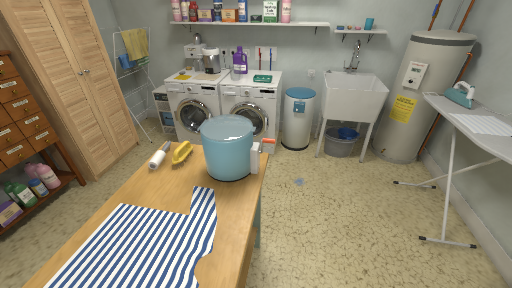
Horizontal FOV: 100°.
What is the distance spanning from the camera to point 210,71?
241.2 cm

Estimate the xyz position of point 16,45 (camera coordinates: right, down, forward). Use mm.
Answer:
(-1663, -684, 1491)

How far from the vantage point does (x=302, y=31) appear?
93.07 inches

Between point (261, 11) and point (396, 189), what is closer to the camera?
point (396, 189)

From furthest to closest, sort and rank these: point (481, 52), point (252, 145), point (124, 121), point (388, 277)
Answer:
point (124, 121) → point (481, 52) → point (388, 277) → point (252, 145)

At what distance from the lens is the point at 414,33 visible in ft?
6.45

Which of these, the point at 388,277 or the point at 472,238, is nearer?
the point at 388,277

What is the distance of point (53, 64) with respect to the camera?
1.70 m

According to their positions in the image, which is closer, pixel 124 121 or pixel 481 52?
pixel 481 52

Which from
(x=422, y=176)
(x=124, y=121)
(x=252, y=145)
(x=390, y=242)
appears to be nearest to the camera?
(x=252, y=145)

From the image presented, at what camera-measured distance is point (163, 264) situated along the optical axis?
0.70 m

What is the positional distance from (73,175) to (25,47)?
114.2 centimetres

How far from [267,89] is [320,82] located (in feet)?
2.82

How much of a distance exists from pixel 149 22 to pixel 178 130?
1371 mm

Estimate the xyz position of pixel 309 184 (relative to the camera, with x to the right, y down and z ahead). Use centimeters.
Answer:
(54.5, 41.2, 218.5)

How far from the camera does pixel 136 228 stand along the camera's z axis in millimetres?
814

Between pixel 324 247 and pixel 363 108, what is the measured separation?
1334 millimetres

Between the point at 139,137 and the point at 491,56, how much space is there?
147.71 inches

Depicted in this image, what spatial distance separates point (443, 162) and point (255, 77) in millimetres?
2094

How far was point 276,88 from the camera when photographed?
6.946 feet

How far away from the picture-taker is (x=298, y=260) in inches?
61.18

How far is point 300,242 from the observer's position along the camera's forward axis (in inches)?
65.67

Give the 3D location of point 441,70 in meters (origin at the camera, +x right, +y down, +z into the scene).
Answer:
(1.616, -0.640, 1.871)
